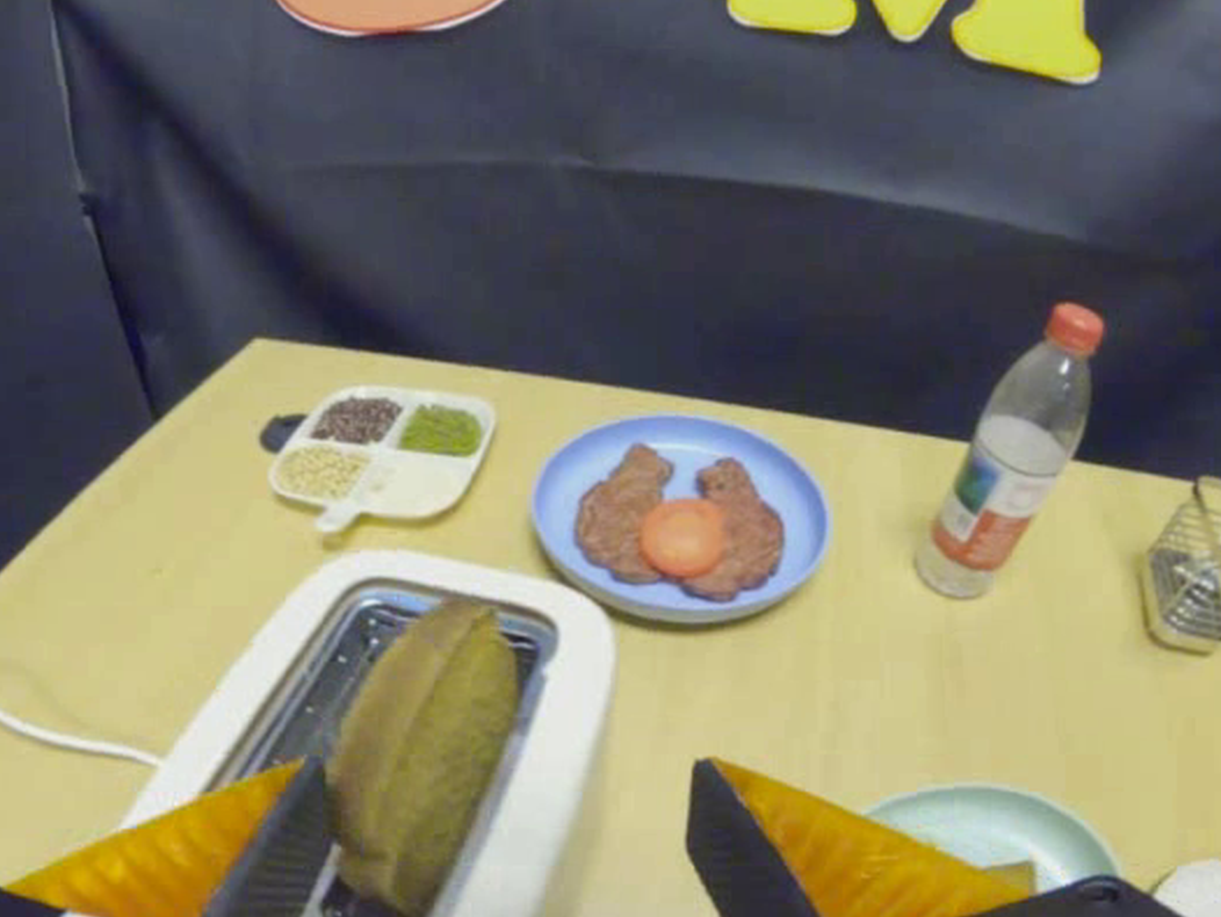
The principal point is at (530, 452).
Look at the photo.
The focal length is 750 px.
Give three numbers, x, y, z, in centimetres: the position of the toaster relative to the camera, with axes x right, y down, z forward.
[-2.7, 12.3, 14.6]
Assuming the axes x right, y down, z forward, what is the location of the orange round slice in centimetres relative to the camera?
[9.7, 6.1, 46.0]
